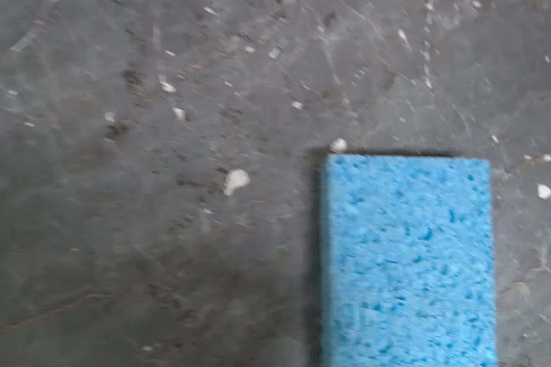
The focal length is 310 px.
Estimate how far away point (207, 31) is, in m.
0.145
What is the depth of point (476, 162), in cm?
13.9
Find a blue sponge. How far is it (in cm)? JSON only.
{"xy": [408, 224], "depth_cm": 13.4}
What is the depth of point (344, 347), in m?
0.126
